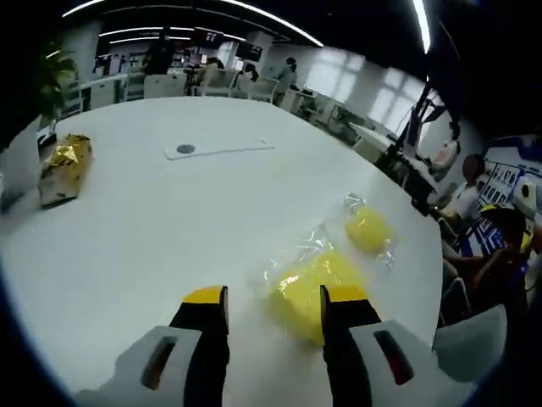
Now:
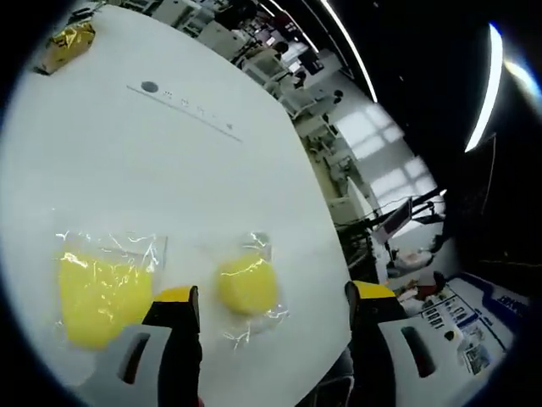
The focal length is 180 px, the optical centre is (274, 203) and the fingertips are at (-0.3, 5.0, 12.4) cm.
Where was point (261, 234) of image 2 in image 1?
[351, 194]
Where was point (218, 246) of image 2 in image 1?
[334, 218]
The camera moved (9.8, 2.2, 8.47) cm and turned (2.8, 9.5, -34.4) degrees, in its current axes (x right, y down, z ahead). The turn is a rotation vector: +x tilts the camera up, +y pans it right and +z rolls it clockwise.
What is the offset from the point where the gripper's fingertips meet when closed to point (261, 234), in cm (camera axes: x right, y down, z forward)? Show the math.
Same point in image 1: (351, 194)
Lens distortion: too large to triangulate
Estimated depth ≈ 31.4 cm
Right of the camera = (x − centre x) × depth / focal length = (261 − 274) × 31.4 / 180 = -2.3 cm
Down from the camera = (y − centre y) × depth / focal length = (234 − 203) × 31.4 / 180 = 5.4 cm
Offset = (right, down, depth) − fingertips = (-2.3, 5.4, 31.4) − (-0.3, 5.0, 12.4) = (-2.0, 0.4, 19.0) cm
Is that point where the fingertips would close? no
